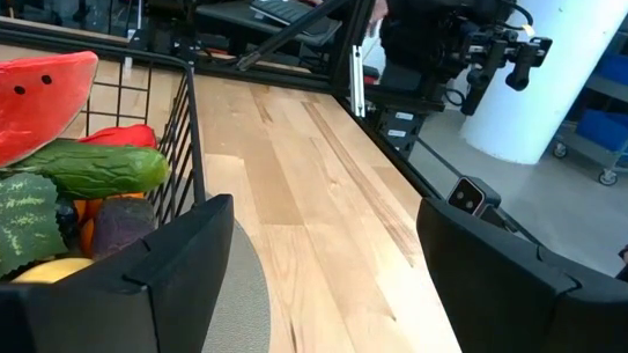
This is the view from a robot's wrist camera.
**Question:** Please estimate the fingertips' distance from the red watermelon slice located at (1, 105). [millimetres] Leave out the unit.
**Answer:** 224

**Question:** left or right of the gripper, the green cucumber located at (94, 171)?
**Answer:** left

**Question:** Would you need to slide right to line up with the red pepper located at (134, 134)? (yes/no)
**Answer:** no

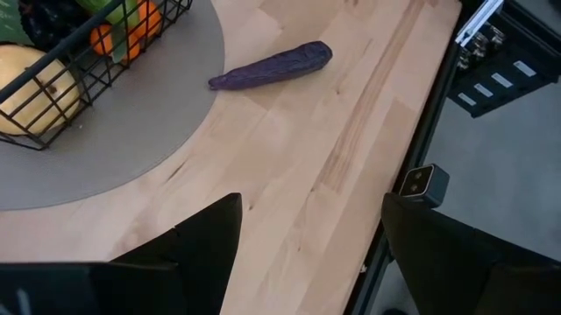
**Question:** Please estimate the fingertips' distance from the eggplant located at (289, 65). [millimetres] Leave out the unit.
**Answer:** 271

